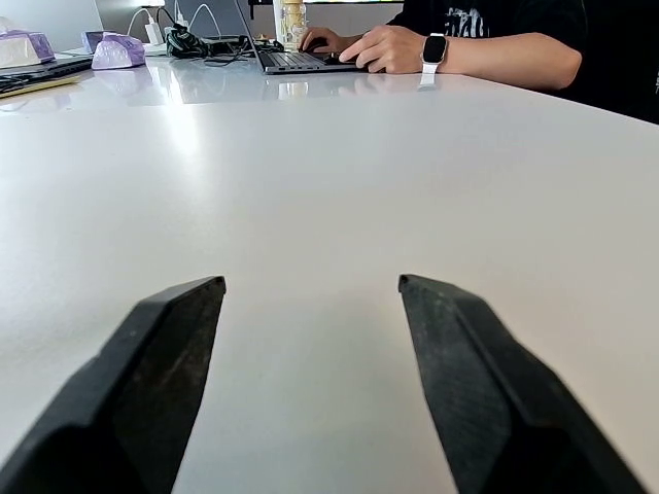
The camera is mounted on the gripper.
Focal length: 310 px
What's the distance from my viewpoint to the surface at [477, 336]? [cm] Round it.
6 cm.
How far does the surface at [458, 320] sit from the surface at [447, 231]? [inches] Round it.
4 in.
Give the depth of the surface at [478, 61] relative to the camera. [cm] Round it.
51 cm.
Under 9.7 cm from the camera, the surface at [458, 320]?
Yes.
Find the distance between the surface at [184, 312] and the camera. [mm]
73 mm.
